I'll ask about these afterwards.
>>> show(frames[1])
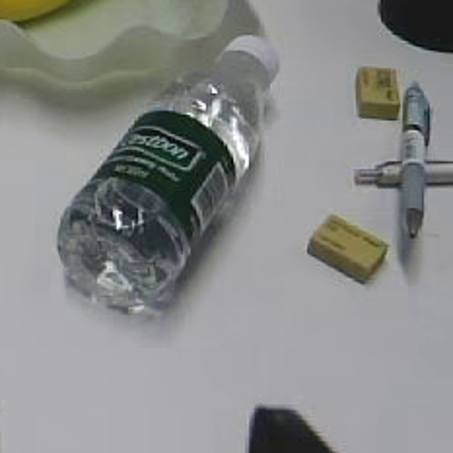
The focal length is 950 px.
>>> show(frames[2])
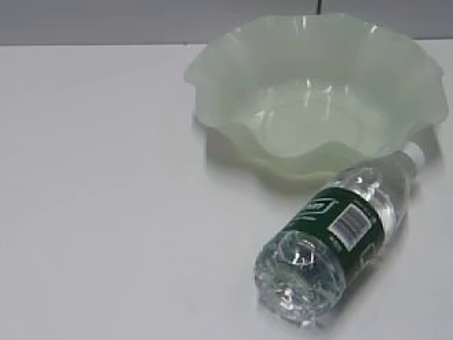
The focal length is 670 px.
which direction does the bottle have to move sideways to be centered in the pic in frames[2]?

left

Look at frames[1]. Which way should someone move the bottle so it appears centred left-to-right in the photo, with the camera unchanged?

right

